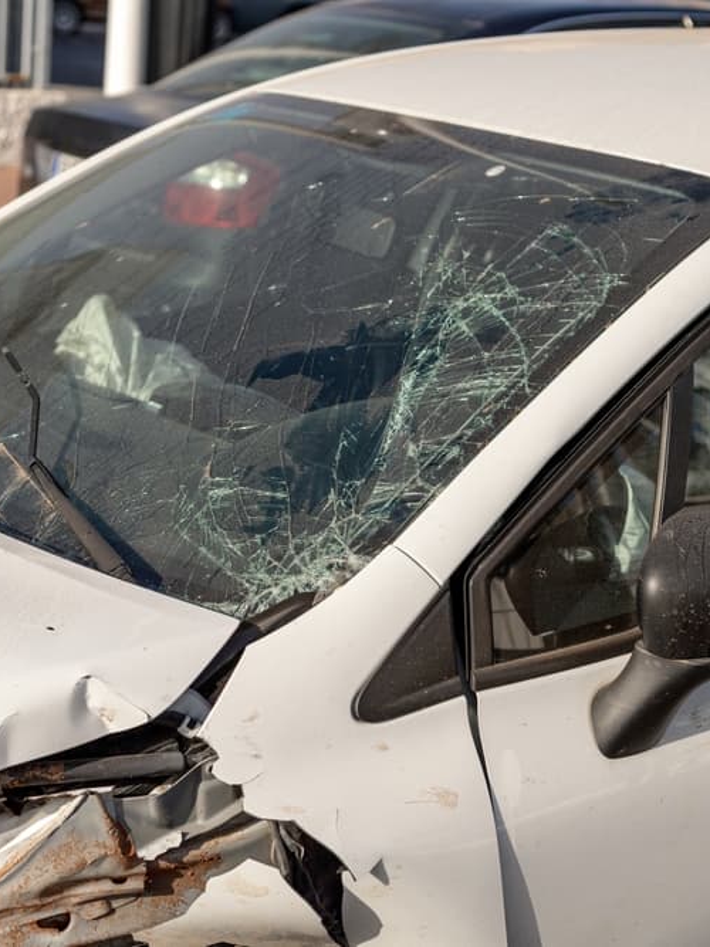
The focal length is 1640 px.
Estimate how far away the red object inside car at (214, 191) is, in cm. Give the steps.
Edge pixels: (165, 190), (277, 190)
Actual size ≈ 19.3 cm
Size in the image = 277 − 165 = 112 px
Depth = focal length × actual size ÷ size in the image = 1640 × 19.3 ÷ 112 = 282.6 cm
